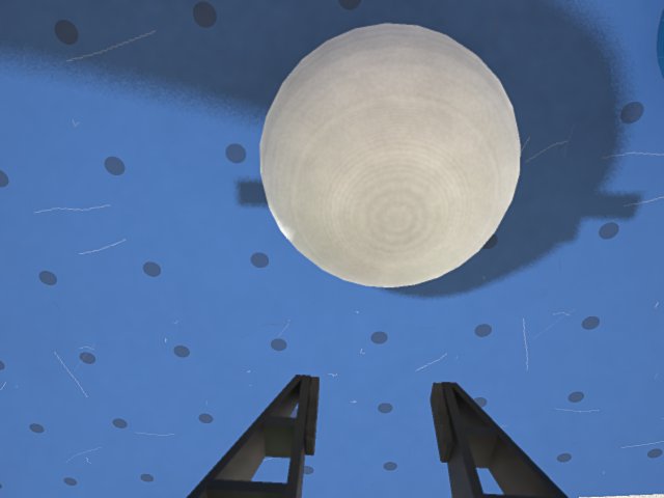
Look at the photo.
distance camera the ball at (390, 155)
~10 centimetres
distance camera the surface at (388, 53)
~10 centimetres
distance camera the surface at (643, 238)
~18 centimetres
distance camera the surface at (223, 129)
~16 centimetres
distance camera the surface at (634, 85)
~15 centimetres
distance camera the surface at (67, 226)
~18 centimetres
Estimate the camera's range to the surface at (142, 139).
~16 centimetres
